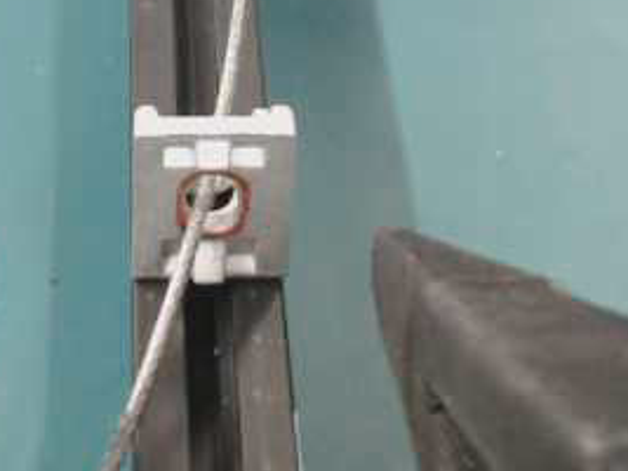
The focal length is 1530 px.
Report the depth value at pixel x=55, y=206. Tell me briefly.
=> Close to 251mm.
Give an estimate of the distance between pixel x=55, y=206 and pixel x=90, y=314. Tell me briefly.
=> approx 24mm
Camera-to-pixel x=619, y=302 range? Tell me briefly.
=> Around 249mm.
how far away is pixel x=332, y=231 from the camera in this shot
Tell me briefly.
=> It's about 254mm away.
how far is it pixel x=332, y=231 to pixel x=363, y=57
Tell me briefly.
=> Around 43mm, point to point.
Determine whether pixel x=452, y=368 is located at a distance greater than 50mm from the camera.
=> Yes
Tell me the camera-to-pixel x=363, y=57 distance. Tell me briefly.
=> About 282mm from the camera.
